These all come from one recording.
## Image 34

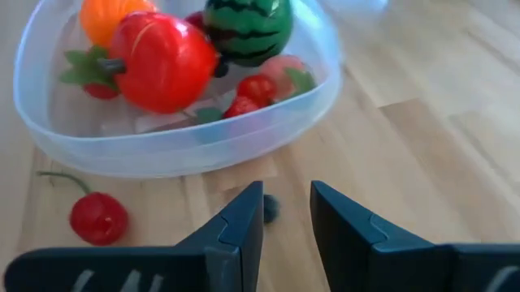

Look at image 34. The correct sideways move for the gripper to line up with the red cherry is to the left.
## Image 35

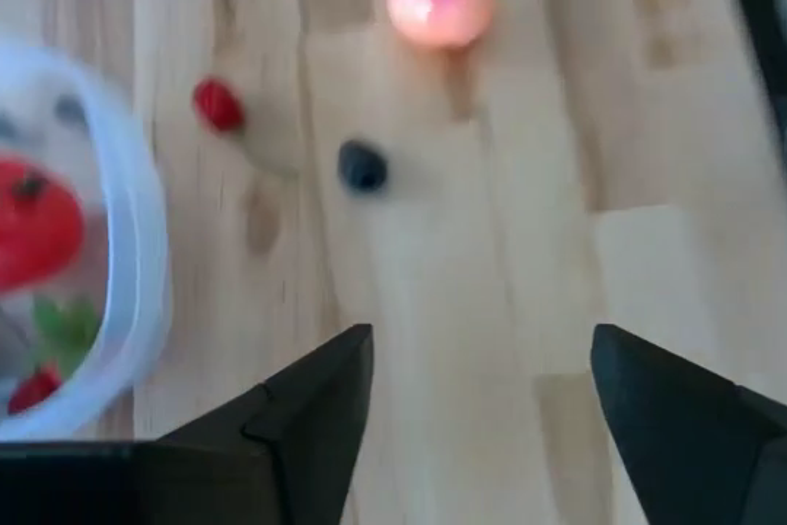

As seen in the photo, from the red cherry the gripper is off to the right.
